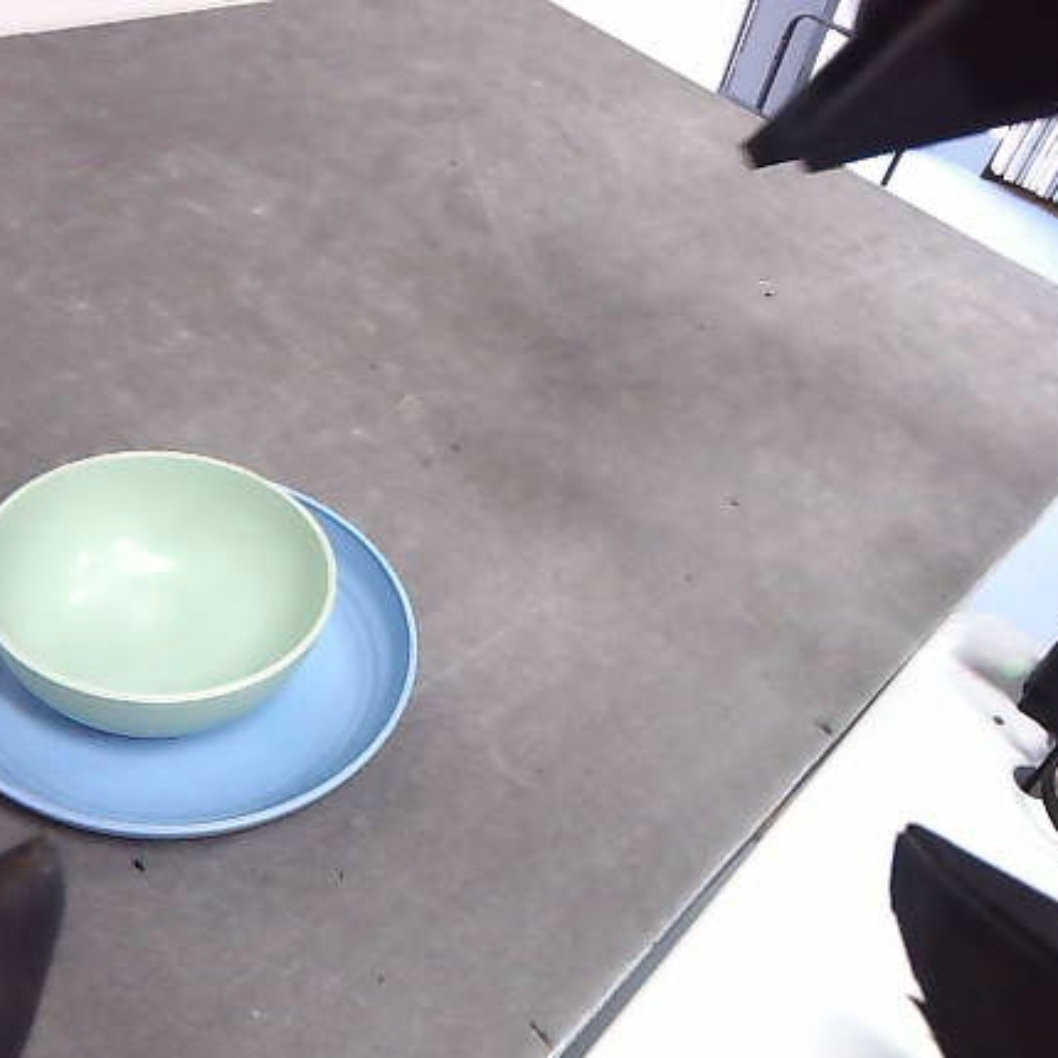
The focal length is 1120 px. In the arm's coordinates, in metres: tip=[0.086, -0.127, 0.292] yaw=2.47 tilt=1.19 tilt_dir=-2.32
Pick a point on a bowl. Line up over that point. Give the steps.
Bowl: at (149, 590)
Spot straight below the gripper: below the picture
Error right in the picture ≈ -0.104 m
Error up in the picture ≈ 0.303 m
Picture right, in the arm's axes = (cos(yaw), sin(yaw)) = (cos(2.47), sin(2.47)) = (-0.783, 0.622)
Picture up, in the arm's axes = (-sin(yaw), cos(yaw)) = (-0.622, -0.783)
Move = error right × picture right + error up × picture up = -0.104 × (-0.783, 0.622) + 0.303 × (-0.622, -0.783) = (-0.107, -0.302) m
New position = tip + move = (0.086, -0.127) + (-0.107, -0.302) = (-0.021, -0.429) m
Length of the move = √((-0.107)² + (-0.302)²) = 0.320 m
Lined up to begin with (within 0.02 m)? 0.320 ≥ 0.02, so no
